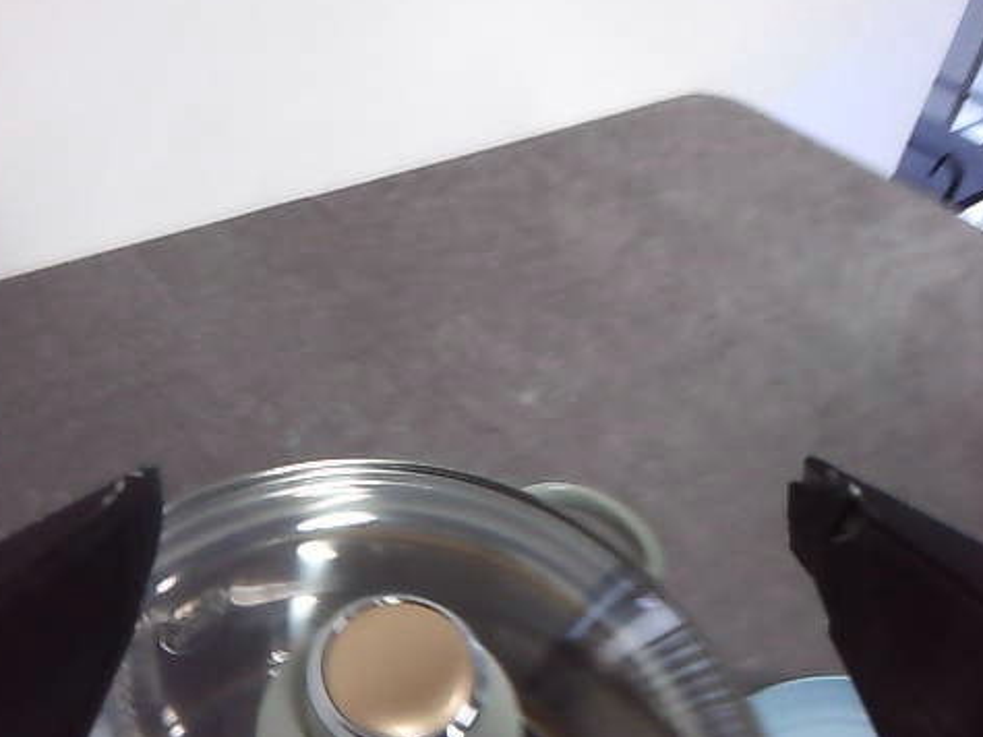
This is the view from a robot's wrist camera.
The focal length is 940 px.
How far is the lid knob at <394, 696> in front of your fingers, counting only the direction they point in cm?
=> 7.5 centimetres.
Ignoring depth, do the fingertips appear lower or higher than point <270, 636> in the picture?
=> Higher.
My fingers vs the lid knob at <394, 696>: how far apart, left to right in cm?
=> Left 2.2 centimetres.
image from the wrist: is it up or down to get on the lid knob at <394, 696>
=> Down.
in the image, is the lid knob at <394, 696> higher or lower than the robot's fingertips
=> Lower.
